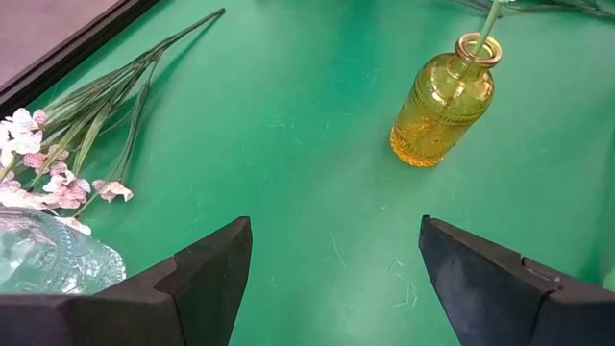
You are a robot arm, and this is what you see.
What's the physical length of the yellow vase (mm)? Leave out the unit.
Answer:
128
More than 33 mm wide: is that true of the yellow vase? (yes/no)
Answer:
yes
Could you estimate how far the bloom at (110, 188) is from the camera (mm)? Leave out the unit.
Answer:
273
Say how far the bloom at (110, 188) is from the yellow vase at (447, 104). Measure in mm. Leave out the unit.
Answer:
296
